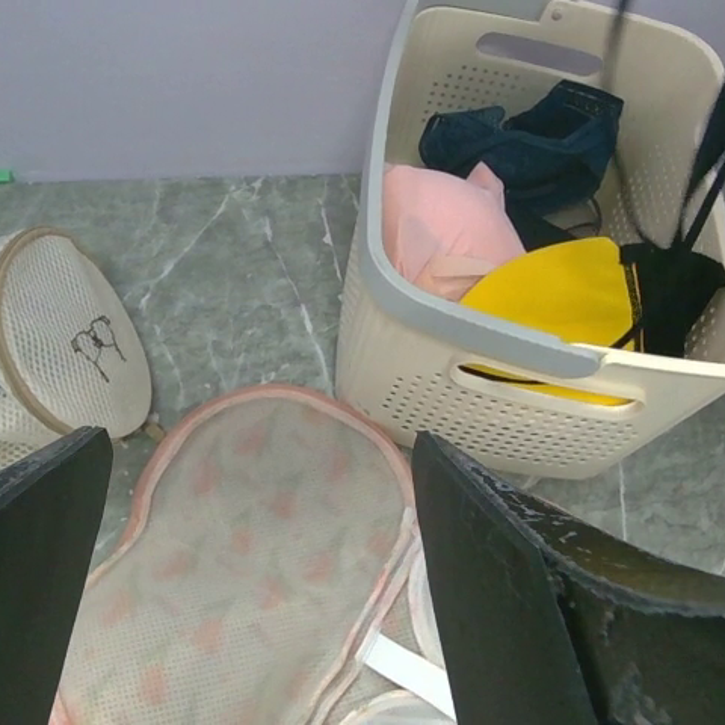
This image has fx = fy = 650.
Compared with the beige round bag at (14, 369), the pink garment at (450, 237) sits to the right in the photo.
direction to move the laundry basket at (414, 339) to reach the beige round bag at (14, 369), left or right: left
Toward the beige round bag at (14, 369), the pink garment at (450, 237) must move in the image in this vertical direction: down.
